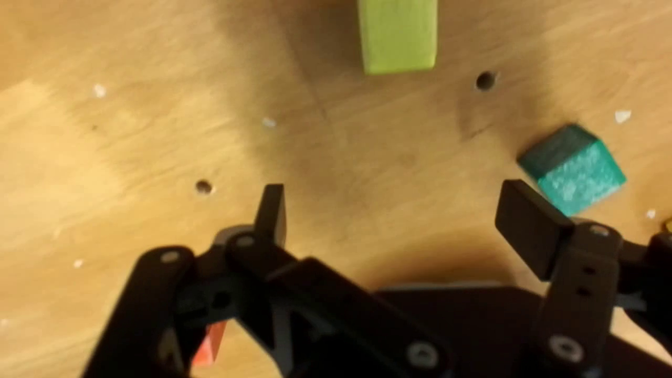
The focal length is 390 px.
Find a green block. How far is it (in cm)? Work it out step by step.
Position in the image: (578, 168)
Edge pixels: (549, 135), (593, 203)
Apparent size = √((593 - 549)² + (203 - 135)²) = 81 px
Real size ≈ 3.8 cm
Distance from the camera = focal length · real size / apparent size = 390 · 3.8 / 81 = 18.3 cm
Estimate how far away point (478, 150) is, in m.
0.20
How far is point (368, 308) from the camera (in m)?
0.08
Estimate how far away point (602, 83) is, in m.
0.18
